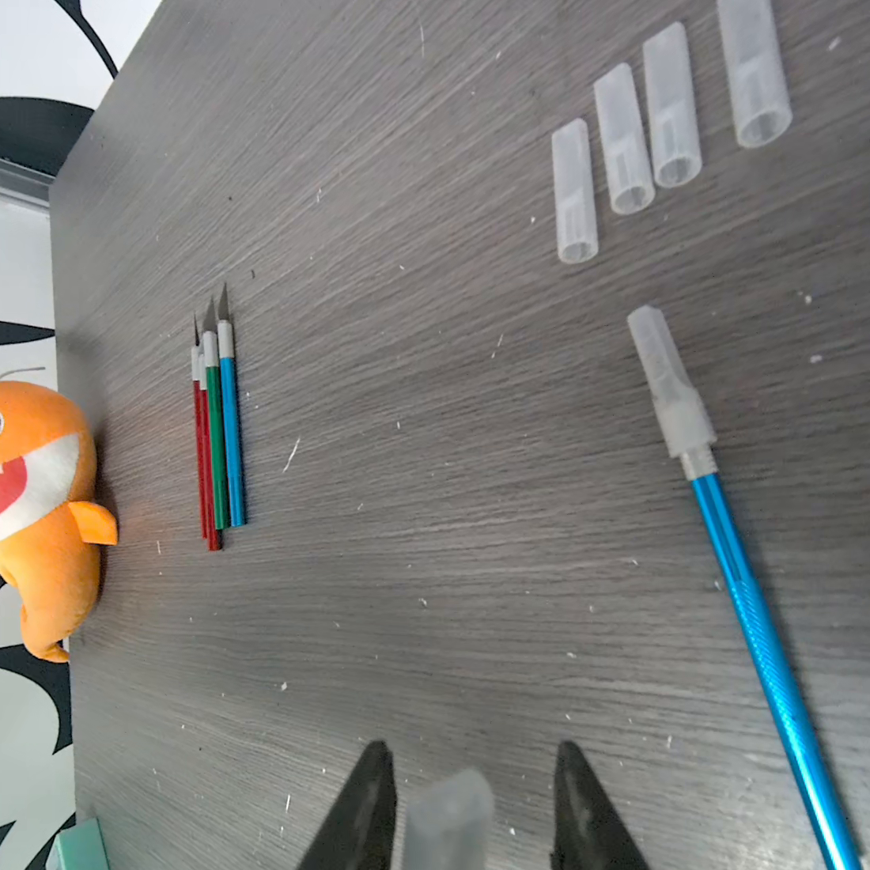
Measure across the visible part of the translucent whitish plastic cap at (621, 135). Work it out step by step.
Real size ~ 4.3 cm
Edge pixels: (610, 71), (634, 211)
Apparent size = sqrt((634 - 610)**2 + (211 - 71)**2) = 142 px
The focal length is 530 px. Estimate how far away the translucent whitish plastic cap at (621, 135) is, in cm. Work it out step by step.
Distance from the camera = focal length * real size / apparent size = 530 * 4.3 / 142 = 16.0 cm
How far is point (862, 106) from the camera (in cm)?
12.8
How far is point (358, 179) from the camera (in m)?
0.251
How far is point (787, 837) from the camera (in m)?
0.137
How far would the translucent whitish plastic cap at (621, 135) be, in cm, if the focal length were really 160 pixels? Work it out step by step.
Distance from the camera = focal length * real size / apparent size = 160 * 4.3 / 142 = 4.8 cm
